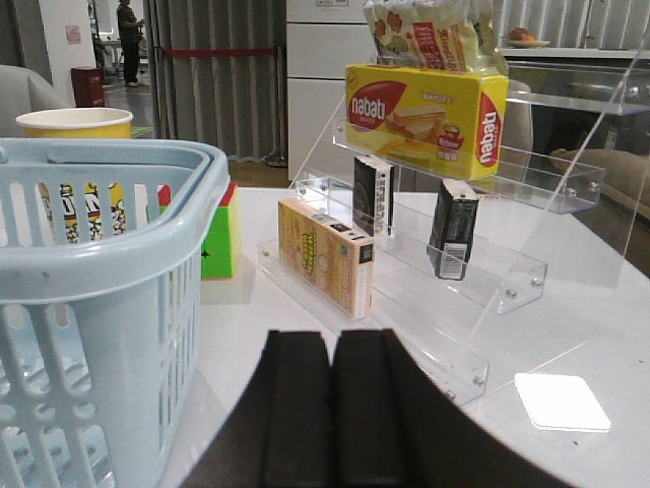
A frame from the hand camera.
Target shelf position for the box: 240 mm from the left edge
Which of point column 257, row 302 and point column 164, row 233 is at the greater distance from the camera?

point column 257, row 302

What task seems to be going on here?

Stocking a small display shelf

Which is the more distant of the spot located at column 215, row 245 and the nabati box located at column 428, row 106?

the spot located at column 215, row 245

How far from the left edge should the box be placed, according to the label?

The label says the box should go 240 mm from the left edge.

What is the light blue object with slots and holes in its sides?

It is a plastic basket.

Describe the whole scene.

A white table holds a light blue plastic basket on the left and a clear tiered display rack with several packaged goods on the right. Dark gripper fingers reach in from the bottom of the view. Behind the table there are curtains, white cabinets and a person standing in the distance.

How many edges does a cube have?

A cube has 12 edges.

